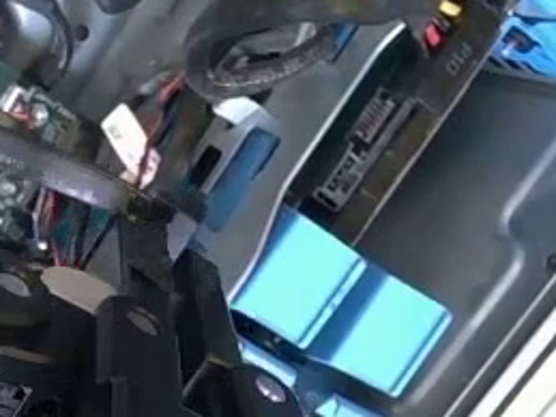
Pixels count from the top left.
> distance camera the cage located at x=344, y=308
Approximately 22 cm
> Tell me if pixel x=316, y=385 is nearer to the camera than 10 cm. Write 1 for yes and 0 for no.
0
> Compute the depth of pixel x=157, y=319 in camera coordinates.
Approximately 12 cm
> Of pixel x=164, y=349 and pixel x=235, y=213, which is a longer way from the camera?
Pixel x=235, y=213
> What's the spatial distance between the cage located at x=344, y=308 and pixel x=376, y=157?
Approximately 4 cm
> How far does pixel x=293, y=360 lie from the point of view of this shot?
Approximately 21 cm
> depth of pixel x=376, y=157
Approximately 21 cm
> If I'm looking through this camera, how far away is pixel x=215, y=321?
Approximately 14 cm
